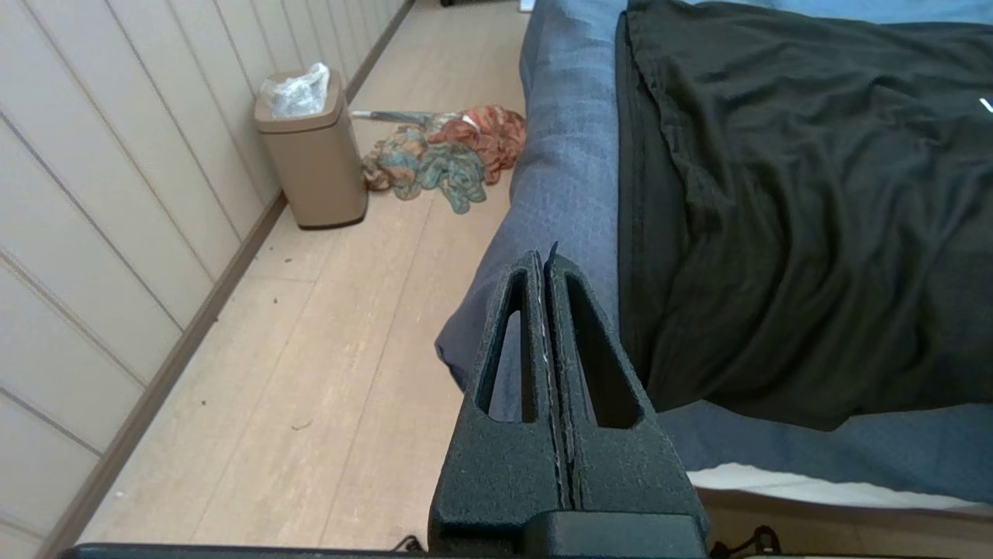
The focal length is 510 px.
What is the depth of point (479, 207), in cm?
134.2
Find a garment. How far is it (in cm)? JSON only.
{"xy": [808, 321], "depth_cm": 34.3}
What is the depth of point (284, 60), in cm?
128.5
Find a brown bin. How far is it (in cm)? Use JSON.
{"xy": [308, 142], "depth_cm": 110.2}
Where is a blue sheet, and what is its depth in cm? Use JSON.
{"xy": [922, 451], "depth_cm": 39.4}
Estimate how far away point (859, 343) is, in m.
0.337
